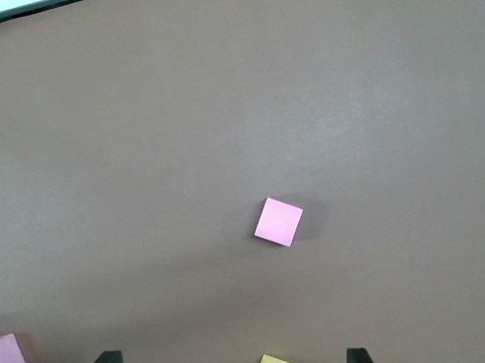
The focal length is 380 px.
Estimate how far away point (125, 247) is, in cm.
66.2
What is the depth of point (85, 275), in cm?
66.9
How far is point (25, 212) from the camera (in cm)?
66.2
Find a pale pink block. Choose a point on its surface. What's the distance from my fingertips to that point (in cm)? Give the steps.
Where the fingertips would meet: at (236, 355), depth ≈ 16.4 cm
Pale pink block: at (279, 220), depth ≈ 59.3 cm
Ahead = object depth - fingertip depth = 59.3 - 16.4 = 42.9 cm
Right of the fingertips ≈ 4.0 cm
Down from the fingertips ≈ -5.5 cm
Straight-line distance = √(ahead² + right² + down²) = √(42.9² + 4.0² + (-5.5)²) = 43.4 cm
